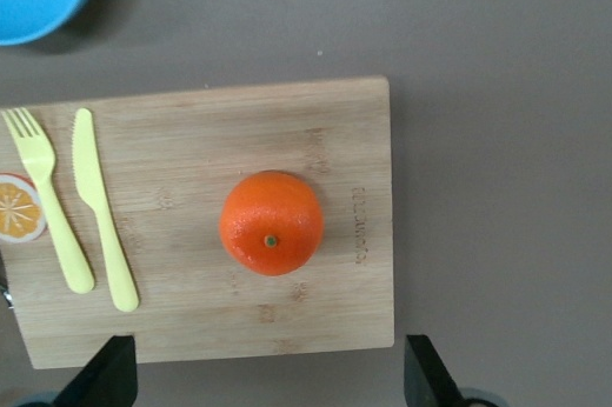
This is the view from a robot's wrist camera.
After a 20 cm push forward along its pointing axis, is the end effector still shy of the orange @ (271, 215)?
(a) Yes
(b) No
b
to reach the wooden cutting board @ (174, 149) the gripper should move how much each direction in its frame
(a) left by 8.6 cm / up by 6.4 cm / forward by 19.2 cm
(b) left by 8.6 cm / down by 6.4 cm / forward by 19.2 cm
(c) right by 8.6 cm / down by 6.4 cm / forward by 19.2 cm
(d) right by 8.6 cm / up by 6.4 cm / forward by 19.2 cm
a
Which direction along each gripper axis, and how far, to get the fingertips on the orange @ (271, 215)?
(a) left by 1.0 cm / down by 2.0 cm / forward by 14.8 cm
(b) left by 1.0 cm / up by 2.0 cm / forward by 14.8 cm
b
